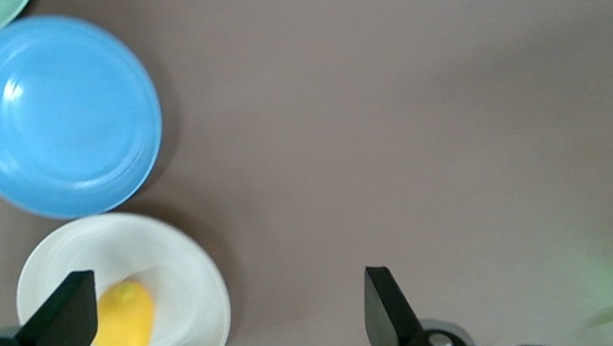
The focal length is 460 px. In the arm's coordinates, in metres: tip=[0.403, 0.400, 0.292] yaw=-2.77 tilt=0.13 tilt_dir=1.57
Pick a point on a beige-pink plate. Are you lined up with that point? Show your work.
Beige-pink plate: at (182, 286)
Spot straight below the gripper: (261, 100)
Error right in the image ≈ -0.087 m
Error up in the image ≈ -0.205 m
Image right, in the arm's axes = (cos(yaw), sin(yaw)) = (cos(-2.77), sin(-2.77)) = (-0.932, -0.363)
Image up, in the arm's axes = (-sin(yaw), cos(yaw)) = (0.363, -0.932)
Move = error right * image right + error up * image up = -0.087 * (-0.932, -0.363) + (-0.205) * (0.363, -0.932) = (0.007, 0.223) m
New position = tip + move = (0.403, 0.400) + (0.007, 0.223) = (0.410, 0.623) m
Distance to move = sqrt(0.007^2 + 0.223^2) = 0.223 m
Lined up (within 0.02 m)? 0.223 >= 0.02, so no
